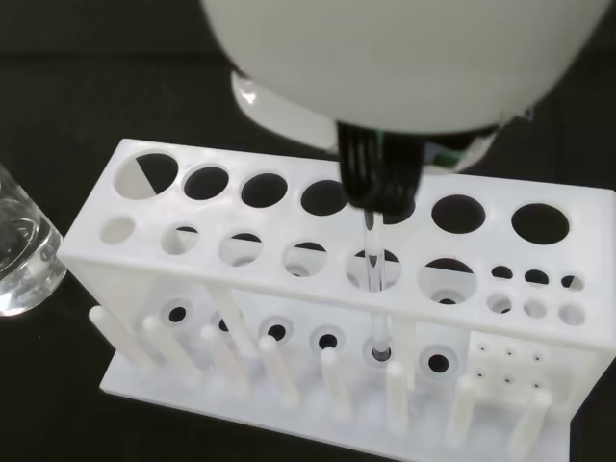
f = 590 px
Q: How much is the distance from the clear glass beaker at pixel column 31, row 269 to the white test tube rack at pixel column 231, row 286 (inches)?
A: 6.3 in
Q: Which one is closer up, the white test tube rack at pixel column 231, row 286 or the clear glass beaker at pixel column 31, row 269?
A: the white test tube rack
